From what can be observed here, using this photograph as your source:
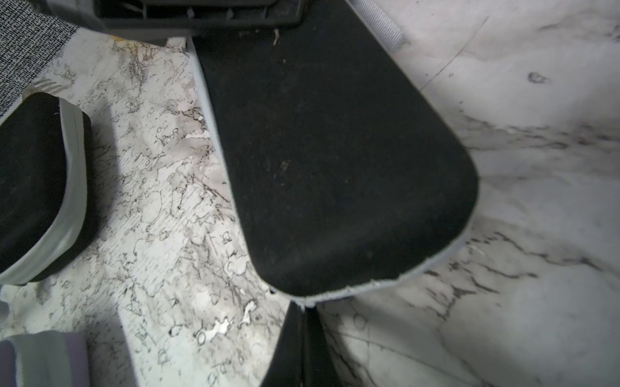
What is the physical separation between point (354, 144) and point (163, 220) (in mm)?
145

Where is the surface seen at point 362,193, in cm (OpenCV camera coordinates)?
(1.8, 0.0, 7.5)

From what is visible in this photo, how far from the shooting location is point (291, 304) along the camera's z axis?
8.9 cm

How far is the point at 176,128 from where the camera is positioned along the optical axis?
7.24 inches

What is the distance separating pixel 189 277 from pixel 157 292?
0.084 feet

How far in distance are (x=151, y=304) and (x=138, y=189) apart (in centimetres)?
9.0

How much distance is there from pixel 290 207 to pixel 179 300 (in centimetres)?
10.0

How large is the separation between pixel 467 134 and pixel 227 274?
139 millimetres

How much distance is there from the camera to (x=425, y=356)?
8.4 centimetres

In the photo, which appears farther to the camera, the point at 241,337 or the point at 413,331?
the point at 241,337

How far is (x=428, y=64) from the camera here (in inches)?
4.78

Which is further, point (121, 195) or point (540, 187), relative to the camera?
point (121, 195)

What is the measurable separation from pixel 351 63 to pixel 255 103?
46 millimetres

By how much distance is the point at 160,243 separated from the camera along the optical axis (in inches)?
5.80

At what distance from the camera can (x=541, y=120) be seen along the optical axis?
95mm

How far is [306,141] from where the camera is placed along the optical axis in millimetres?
87

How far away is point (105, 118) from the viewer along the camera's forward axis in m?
0.24

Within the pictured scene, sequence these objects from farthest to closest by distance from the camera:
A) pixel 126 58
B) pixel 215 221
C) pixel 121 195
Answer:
pixel 126 58, pixel 121 195, pixel 215 221

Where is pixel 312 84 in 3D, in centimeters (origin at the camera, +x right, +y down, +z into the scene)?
(0.1, -4.5, 9.5)

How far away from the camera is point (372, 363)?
0.290 ft

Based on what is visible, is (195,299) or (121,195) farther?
(121,195)

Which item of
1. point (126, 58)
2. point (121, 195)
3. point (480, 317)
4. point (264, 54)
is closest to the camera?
point (480, 317)

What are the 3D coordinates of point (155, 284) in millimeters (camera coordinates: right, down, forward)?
(-98, 54, 137)
